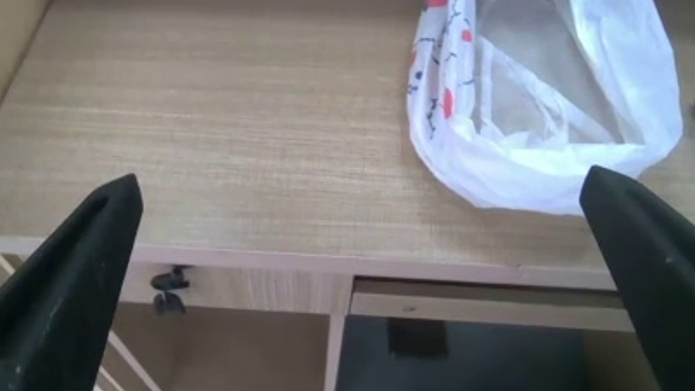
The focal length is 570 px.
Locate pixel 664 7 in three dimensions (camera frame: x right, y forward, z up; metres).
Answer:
(0.332, 0.627, 0.197)

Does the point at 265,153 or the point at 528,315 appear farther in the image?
the point at 528,315

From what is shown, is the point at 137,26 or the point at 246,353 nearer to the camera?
the point at 137,26

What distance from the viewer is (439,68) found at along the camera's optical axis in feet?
1.513

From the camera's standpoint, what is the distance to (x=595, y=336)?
1.092 m

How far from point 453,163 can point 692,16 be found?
38.2 cm

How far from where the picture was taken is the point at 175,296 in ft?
1.536

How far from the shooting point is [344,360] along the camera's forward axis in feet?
3.591

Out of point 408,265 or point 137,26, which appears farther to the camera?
point 137,26

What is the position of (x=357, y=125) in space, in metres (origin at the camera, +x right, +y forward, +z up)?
(0.007, 0.495, 0.059)

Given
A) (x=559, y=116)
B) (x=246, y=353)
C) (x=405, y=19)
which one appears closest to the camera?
(x=559, y=116)

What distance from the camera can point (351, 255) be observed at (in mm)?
420

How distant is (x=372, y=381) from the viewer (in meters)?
1.078

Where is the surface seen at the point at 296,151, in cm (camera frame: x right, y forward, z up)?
(-4.4, 47.3, 3.6)

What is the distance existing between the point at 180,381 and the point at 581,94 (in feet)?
2.443

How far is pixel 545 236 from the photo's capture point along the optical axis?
17.64 inches

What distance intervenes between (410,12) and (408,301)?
0.289m

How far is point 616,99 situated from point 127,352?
2.040 feet

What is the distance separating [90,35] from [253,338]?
604mm

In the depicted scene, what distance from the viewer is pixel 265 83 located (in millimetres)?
514

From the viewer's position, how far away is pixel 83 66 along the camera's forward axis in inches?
20.02

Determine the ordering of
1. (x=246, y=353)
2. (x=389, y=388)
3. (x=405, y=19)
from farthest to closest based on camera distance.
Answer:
(x=389, y=388) → (x=246, y=353) → (x=405, y=19)

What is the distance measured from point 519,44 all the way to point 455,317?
268mm
